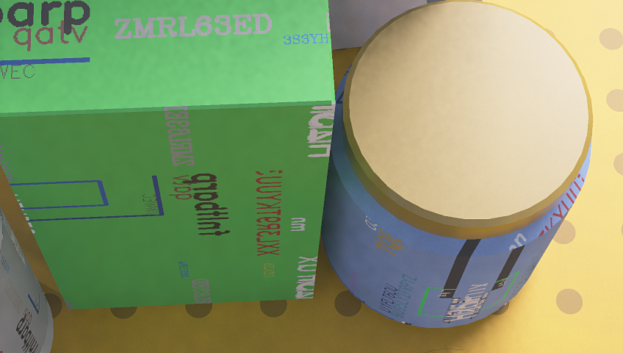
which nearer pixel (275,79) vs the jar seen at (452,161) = pixel (275,79)
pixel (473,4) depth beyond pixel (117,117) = 0.090 meters
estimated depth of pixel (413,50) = 0.439 meters
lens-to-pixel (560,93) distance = 0.435 meters
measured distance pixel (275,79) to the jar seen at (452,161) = 0.089 meters
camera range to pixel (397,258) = 0.451 meters
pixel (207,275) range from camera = 0.485 meters
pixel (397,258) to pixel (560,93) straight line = 0.077 meters
